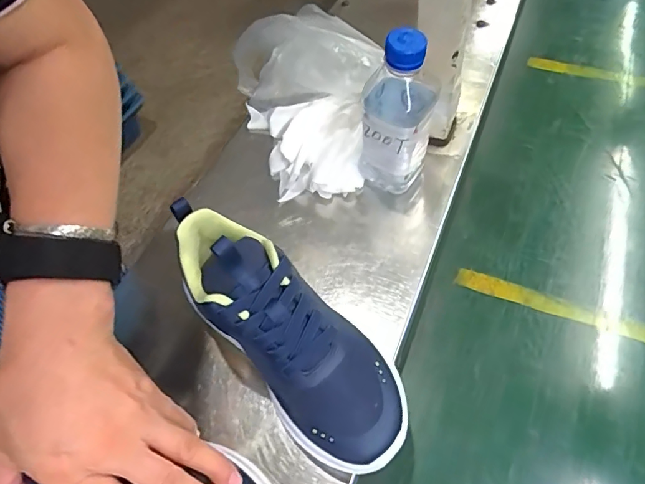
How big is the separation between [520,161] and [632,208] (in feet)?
0.405

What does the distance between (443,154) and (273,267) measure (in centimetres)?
25.5

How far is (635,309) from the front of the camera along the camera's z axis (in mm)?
385

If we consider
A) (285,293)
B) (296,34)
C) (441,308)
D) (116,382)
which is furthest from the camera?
(296,34)

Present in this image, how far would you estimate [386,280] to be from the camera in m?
0.409

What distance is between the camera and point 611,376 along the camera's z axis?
1.180 feet

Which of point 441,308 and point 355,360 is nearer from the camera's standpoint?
point 355,360

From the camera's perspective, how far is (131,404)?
10.68 inches

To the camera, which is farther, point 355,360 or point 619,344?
point 619,344

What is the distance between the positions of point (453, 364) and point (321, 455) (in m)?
0.137

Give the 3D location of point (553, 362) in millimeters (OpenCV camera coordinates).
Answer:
(196, 102, 374)

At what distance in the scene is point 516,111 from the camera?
1.742ft

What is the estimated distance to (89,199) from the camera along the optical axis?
283mm

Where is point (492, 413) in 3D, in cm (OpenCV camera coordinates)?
(13.7, 13.7, 36.2)

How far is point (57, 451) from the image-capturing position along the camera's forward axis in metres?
0.251

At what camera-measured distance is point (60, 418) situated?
25.7 centimetres

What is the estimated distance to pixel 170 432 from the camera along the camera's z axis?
0.920ft

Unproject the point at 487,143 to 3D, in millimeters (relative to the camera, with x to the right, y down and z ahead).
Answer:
(198, -118, 521)

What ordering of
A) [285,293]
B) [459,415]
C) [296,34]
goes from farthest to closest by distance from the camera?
1. [296,34]
2. [459,415]
3. [285,293]

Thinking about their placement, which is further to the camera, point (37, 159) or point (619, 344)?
point (619, 344)

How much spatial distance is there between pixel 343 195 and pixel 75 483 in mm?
308

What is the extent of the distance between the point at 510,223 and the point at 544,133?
0.140 m

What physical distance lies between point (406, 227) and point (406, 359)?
12.3 cm
